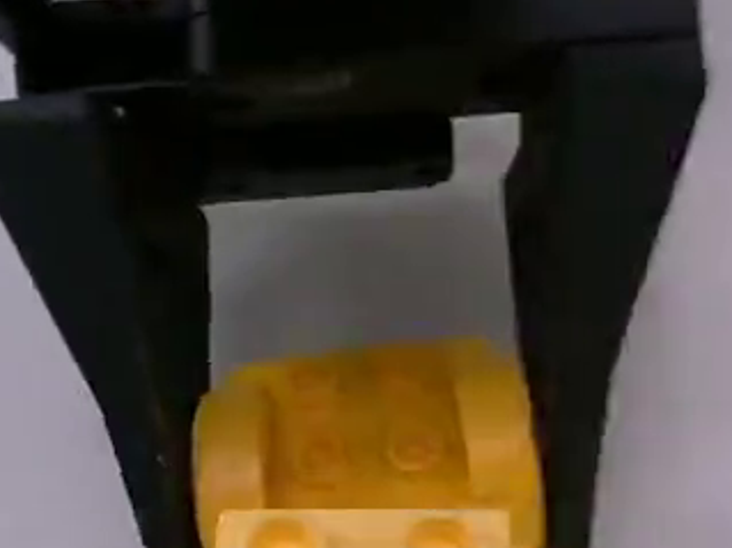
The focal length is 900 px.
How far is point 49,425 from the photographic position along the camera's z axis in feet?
0.612

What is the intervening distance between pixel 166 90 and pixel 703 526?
121mm

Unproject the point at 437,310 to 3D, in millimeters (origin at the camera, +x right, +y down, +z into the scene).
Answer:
(16, 8, 198)

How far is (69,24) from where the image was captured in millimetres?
133

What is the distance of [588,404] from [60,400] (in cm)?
11.3

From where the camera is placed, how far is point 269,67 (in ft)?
0.415

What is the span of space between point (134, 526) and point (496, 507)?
74 mm

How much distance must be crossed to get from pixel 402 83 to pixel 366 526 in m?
0.067

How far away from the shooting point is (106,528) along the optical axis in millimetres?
171

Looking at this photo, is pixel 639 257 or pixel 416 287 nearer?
pixel 639 257

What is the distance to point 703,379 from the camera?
0.182 metres

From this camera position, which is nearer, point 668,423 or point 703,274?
point 668,423

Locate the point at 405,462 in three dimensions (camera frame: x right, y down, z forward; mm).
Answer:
(6, 31, 147)

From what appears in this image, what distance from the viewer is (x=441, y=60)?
0.128 metres

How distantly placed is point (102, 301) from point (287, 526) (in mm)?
50

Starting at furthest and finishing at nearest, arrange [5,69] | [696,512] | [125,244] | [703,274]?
[5,69], [703,274], [696,512], [125,244]

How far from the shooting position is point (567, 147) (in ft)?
0.411

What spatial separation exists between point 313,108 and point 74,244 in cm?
4.2

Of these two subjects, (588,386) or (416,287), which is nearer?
(588,386)

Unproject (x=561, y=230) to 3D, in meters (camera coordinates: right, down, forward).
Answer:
(0.027, -0.006, 0.128)

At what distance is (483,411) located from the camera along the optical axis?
0.143 m

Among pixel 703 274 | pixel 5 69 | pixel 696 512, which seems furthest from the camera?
pixel 5 69

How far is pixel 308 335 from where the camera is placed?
0.643 ft
